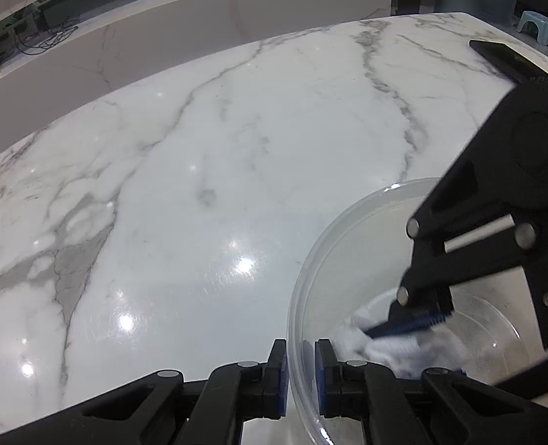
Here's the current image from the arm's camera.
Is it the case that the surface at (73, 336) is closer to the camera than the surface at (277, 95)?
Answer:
Yes.
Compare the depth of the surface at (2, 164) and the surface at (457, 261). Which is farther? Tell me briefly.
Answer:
It's the surface at (2, 164).
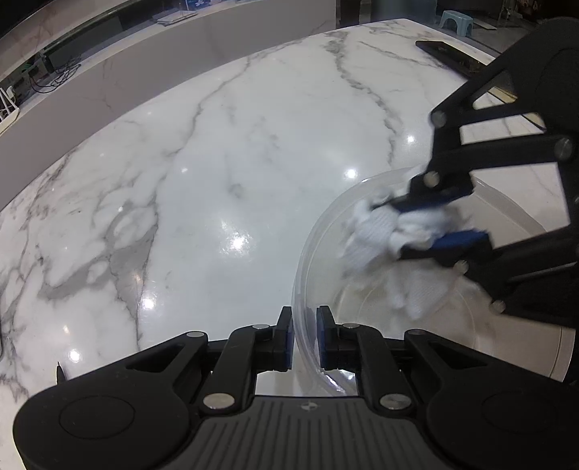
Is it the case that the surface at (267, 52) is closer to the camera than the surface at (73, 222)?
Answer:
No.
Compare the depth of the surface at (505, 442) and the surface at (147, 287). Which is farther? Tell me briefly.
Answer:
It's the surface at (147, 287).
